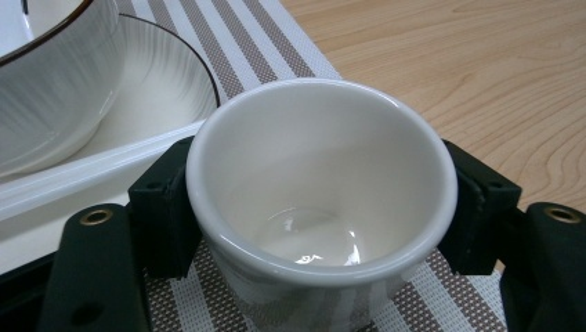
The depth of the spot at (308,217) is 12 centimeters.
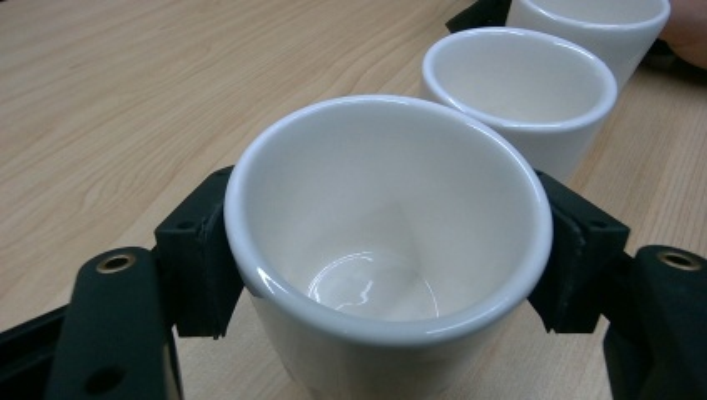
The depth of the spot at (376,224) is 11 centimeters.
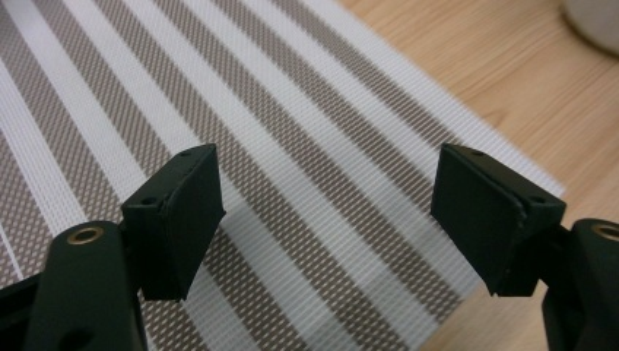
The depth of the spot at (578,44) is 15 centimeters.
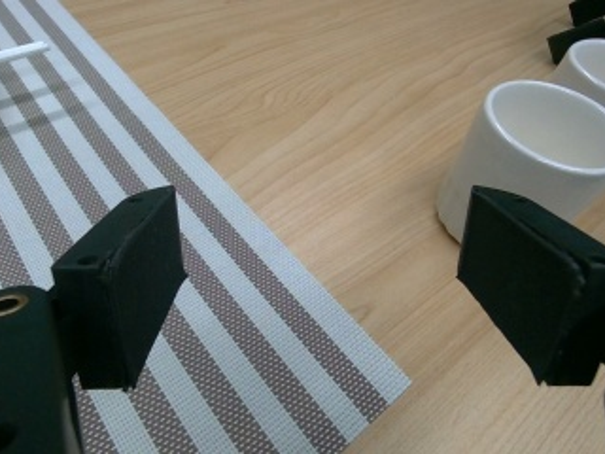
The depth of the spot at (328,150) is 26 centimeters.
